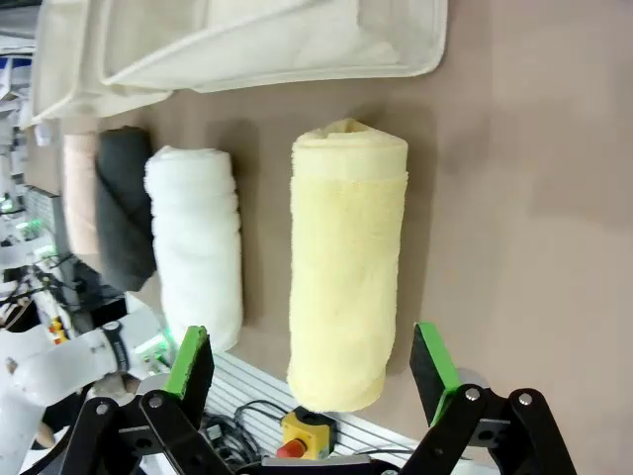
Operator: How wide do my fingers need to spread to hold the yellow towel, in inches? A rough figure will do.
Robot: Best guess: 3 in.
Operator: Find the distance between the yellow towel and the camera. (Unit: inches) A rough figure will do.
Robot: 9 in from the camera.
